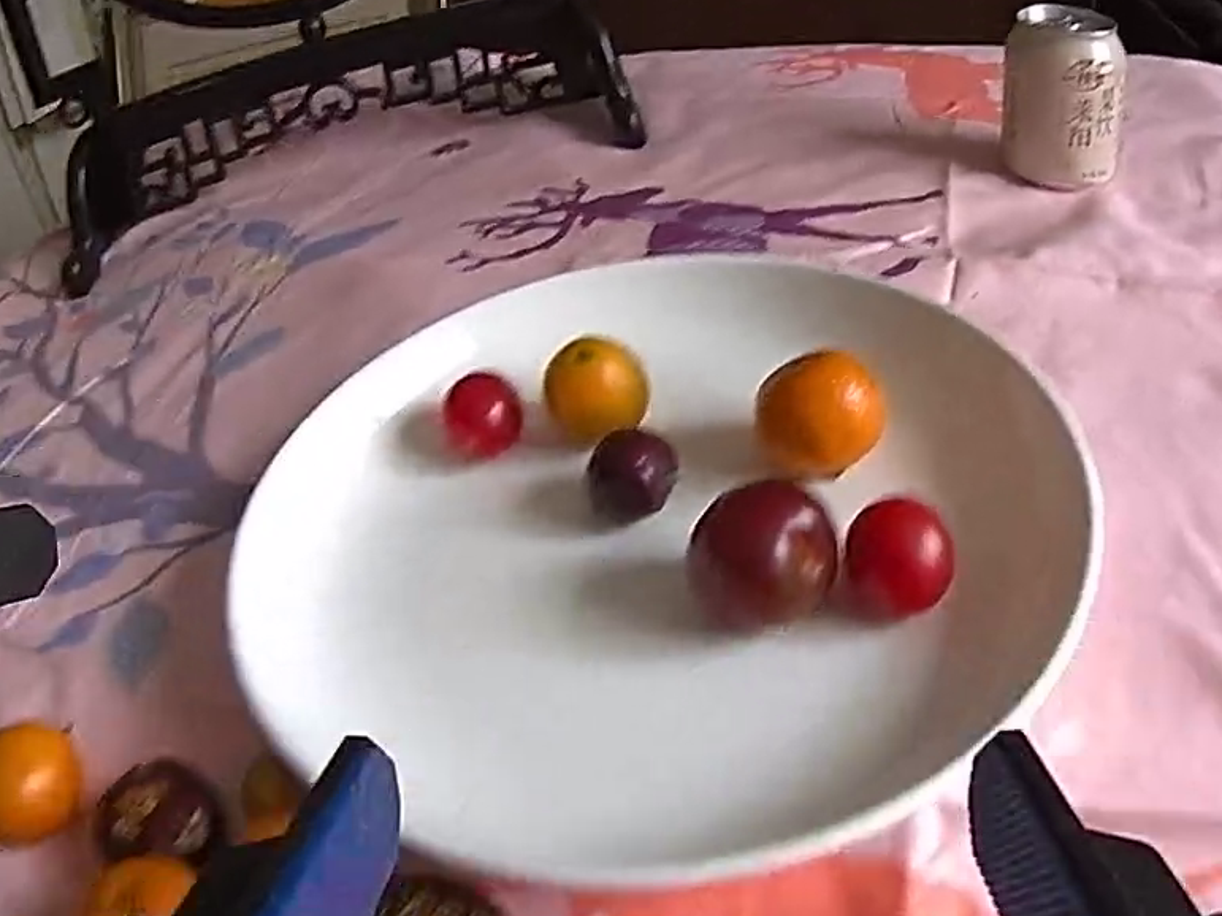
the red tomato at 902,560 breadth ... 2.9cm
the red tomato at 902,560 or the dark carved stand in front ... the red tomato
